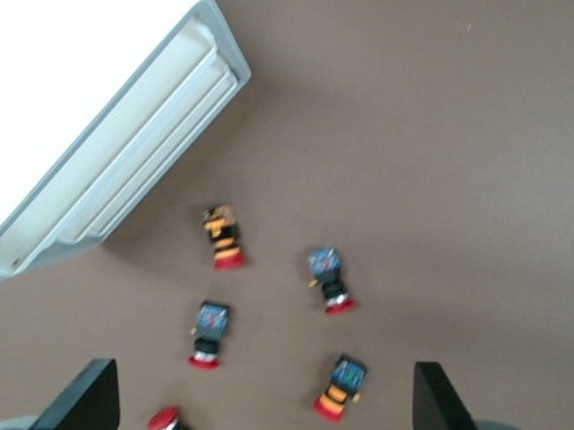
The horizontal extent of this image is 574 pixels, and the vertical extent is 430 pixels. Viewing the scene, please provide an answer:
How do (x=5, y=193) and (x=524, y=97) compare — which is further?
(x=524, y=97)

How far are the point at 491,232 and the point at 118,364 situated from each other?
0.498m

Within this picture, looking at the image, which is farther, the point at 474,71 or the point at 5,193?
the point at 474,71

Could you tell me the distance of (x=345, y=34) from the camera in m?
0.605

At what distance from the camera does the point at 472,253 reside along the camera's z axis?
621 millimetres

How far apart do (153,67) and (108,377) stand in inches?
10.33

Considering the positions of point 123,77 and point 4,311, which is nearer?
point 123,77

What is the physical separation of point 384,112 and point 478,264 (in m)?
0.224

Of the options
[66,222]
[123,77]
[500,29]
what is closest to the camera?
[123,77]

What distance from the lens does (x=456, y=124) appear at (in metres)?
0.610

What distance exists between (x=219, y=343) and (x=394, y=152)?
324 millimetres

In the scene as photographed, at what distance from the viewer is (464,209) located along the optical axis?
2.024 feet

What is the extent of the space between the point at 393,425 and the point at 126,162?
0.456m

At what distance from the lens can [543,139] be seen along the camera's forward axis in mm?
608

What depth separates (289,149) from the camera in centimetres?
61.7

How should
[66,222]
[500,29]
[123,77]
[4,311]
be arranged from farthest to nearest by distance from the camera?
1. [4,311]
2. [500,29]
3. [66,222]
4. [123,77]

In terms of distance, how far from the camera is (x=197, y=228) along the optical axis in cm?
62.8

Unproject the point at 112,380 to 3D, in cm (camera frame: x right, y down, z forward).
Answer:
(-5.2, 4.9, 15.1)

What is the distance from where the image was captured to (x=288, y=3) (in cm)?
60.4

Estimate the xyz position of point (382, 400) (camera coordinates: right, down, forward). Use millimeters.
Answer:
(121, 235, 637)

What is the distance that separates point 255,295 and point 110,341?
0.635 ft

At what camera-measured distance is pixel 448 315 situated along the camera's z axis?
627mm

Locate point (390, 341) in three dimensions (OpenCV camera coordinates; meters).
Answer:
(0.130, 0.158, 0.631)
